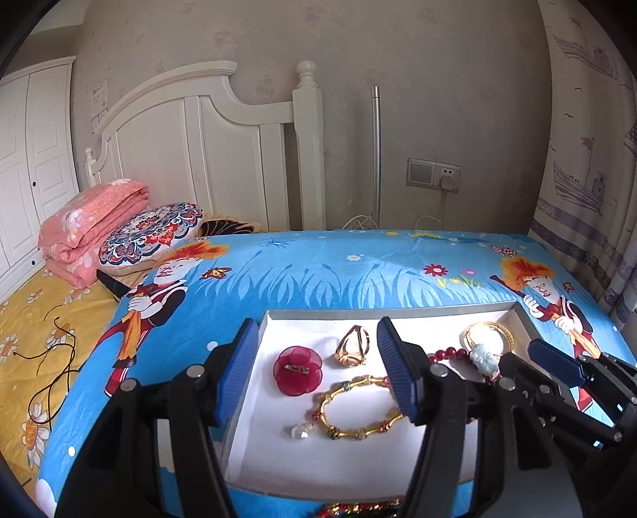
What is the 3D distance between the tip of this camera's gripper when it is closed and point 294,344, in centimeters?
11.4

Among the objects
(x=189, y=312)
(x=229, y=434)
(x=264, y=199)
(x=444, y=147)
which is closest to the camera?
(x=229, y=434)

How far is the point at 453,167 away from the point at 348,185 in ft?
1.151

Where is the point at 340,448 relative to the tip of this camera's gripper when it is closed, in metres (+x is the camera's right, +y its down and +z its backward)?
(0.018, 0.105, -0.015)

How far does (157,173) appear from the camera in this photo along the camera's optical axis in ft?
2.857

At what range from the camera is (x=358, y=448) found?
14.4cm

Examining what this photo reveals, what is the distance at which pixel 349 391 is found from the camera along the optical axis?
0.189 meters

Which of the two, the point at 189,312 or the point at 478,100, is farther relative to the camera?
the point at 478,100

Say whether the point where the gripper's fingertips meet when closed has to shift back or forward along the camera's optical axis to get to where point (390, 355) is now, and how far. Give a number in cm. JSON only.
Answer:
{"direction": "back", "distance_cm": 3.4}

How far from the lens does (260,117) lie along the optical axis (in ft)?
2.190

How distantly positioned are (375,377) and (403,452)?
7.6cm

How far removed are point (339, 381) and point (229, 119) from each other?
82.9cm

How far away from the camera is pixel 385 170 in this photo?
2.334 feet

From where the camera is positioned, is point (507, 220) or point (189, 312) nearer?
point (189, 312)

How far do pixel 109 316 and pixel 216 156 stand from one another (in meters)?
0.645

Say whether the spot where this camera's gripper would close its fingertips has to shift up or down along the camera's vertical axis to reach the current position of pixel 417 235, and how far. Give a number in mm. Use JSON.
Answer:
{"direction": "up", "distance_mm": 86}

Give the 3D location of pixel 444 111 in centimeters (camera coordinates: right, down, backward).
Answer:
(38.1, -45.4, -56.4)

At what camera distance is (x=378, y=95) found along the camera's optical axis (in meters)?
0.535

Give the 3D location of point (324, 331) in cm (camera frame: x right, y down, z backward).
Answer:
(0.7, 6.9, -23.9)

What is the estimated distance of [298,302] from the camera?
0.299m

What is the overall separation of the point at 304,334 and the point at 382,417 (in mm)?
112

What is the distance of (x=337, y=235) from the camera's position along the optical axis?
0.438 meters

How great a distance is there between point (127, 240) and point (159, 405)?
679 mm

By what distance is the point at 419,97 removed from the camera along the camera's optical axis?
0.565 metres

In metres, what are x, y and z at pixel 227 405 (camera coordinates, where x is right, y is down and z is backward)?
(-0.031, 0.049, -0.070)

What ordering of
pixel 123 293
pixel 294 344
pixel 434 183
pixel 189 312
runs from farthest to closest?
pixel 434 183 > pixel 123 293 > pixel 189 312 > pixel 294 344

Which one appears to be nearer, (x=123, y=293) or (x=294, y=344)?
(x=294, y=344)
